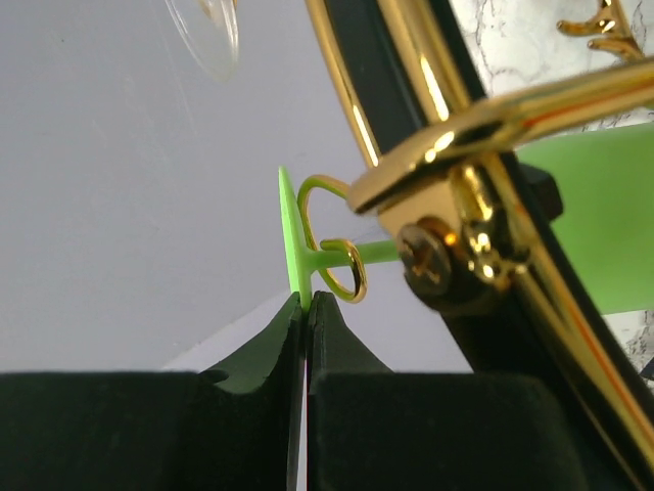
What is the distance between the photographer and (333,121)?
490 mm

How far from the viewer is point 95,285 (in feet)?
1.406

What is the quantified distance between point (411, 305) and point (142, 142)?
40.8 cm

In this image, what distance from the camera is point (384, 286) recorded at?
2.016 feet

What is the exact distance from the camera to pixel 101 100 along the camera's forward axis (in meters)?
0.331

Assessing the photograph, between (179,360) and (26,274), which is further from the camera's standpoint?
(179,360)

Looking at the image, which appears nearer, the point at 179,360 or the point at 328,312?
the point at 328,312

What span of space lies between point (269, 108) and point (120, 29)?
0.511 feet

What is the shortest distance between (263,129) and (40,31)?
0.678ft

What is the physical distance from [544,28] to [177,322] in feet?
1.671

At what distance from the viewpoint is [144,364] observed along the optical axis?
53.9 cm

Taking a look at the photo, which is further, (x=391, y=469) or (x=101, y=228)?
(x=101, y=228)

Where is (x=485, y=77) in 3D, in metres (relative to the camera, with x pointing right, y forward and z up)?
(0.144, 0.368, 0.161)

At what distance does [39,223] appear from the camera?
0.359 m

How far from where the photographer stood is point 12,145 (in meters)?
0.313

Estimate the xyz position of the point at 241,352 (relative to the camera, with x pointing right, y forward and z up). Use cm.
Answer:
(-2.0, 9.0, -2.3)

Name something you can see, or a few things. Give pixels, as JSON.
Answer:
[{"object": "green wine glass", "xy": [294, 231]}]

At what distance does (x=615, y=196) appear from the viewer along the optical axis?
0.408 ft
